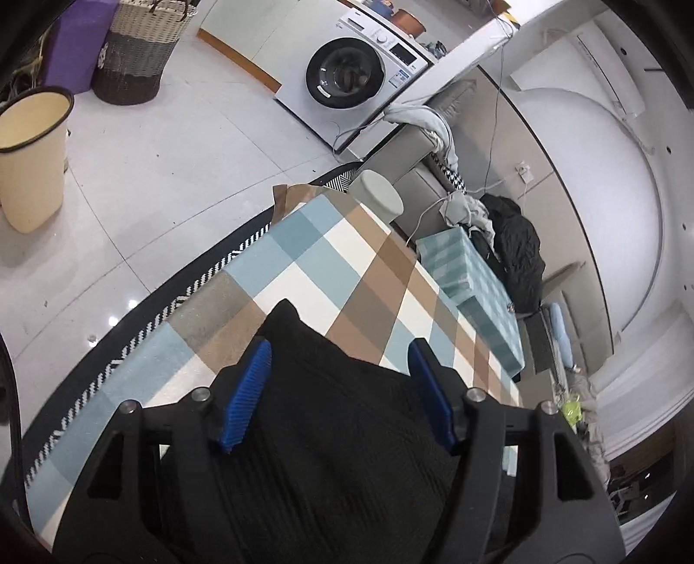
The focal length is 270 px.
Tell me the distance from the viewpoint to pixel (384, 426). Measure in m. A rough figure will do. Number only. 0.2
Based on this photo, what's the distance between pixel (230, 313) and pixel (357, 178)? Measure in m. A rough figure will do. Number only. 1.3
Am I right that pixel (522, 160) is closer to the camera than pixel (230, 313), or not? Nope
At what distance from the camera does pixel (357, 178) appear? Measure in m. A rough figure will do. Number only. 1.4
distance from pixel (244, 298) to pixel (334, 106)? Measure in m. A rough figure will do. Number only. 1.9
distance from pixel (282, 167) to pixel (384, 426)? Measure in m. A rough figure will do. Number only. 1.5
